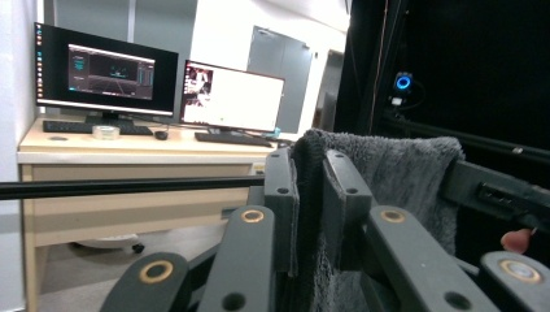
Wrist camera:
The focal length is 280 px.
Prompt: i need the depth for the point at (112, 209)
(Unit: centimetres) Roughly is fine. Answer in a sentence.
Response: In this image, the depth of the point at (112, 209) is roughly 122 cm.

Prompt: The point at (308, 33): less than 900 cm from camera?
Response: Yes

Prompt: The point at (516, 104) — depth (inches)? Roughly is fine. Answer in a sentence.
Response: The estimated depth of the point at (516, 104) from the camera is 40 in.

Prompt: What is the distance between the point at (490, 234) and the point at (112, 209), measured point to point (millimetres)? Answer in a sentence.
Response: In the real scene, the point at (490, 234) and the point at (112, 209) are separated by 1574 mm, point to point.

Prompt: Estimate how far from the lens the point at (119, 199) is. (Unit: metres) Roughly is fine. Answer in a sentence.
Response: The camera is separated from the point at (119, 199) by 1.23 m.

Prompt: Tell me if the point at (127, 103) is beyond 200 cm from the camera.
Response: No

